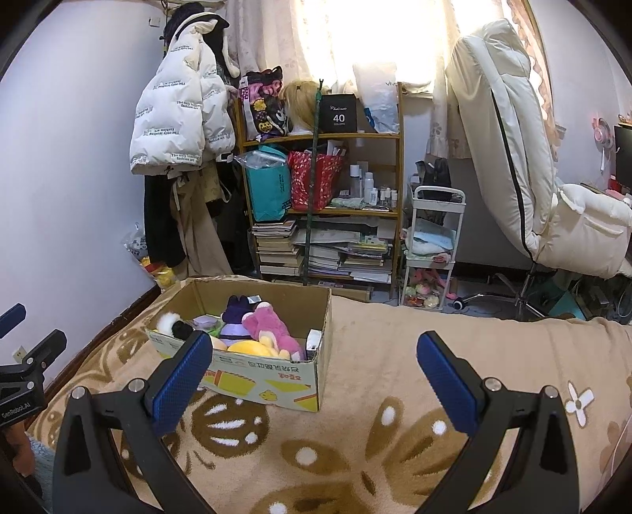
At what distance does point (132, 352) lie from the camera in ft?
1.221

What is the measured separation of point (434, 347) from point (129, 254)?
4.537 ft

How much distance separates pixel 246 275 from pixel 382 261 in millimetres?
714

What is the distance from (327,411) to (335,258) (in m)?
0.884

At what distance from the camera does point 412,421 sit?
0.838 ft

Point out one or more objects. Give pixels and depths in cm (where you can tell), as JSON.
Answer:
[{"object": "cream reclining chair", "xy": [525, 166]}, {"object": "white rolling cart", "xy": [433, 245], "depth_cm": 84.0}, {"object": "wooden shelf", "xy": [328, 212], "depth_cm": 102.7}, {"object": "cardboard box", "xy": [273, 386], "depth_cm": 25.9}]

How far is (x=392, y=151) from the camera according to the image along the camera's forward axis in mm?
1060

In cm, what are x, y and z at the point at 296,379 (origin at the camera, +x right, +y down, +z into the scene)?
(-2.0, 12.8, 24.6)

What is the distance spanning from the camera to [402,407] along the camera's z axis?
0.277 m

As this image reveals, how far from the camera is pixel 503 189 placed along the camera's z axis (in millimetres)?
550

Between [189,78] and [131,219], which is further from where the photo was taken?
[131,219]

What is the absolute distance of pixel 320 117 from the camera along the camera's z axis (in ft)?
2.774

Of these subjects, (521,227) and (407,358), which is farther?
(521,227)

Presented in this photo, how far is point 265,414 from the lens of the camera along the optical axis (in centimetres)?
28.2

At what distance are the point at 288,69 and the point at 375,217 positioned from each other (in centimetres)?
84.0

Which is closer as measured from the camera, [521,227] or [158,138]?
[521,227]

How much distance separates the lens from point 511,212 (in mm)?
540

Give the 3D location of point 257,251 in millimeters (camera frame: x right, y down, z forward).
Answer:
(-282, -55, 1177)
